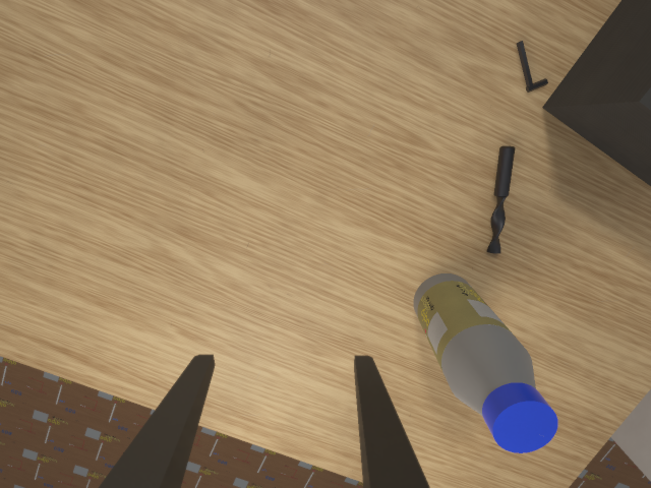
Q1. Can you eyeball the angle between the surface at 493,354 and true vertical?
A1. 22°.

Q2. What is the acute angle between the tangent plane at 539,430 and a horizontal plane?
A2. 0°.

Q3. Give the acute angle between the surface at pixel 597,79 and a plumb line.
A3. 0°.

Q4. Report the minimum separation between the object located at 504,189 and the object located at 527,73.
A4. 0.035 m.

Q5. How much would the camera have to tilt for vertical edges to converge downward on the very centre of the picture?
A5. 18°.

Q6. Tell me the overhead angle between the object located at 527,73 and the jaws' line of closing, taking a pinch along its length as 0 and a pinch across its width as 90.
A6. 67°.

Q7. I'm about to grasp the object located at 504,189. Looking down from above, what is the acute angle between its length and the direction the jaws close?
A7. 89°.

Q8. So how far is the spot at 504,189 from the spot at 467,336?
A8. 0.112 m.

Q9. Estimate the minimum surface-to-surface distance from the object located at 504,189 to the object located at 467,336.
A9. 0.027 m.

